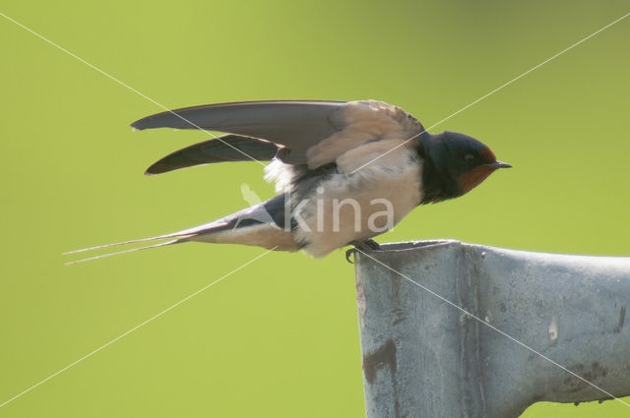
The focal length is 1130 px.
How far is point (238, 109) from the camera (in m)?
0.414
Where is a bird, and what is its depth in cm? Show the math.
Pixel: (321, 170)
Endpoints: (65, 253), (510, 166)
Span in the image = √((510 − 65)² + (253 − 166)²) = 453 px
Real span ≈ 18.5 cm
Depth = focal length × real span ÷ span in the image = 1130 × 18.5 ÷ 453 = 46.1 cm
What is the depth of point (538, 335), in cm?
35.1
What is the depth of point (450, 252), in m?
0.358
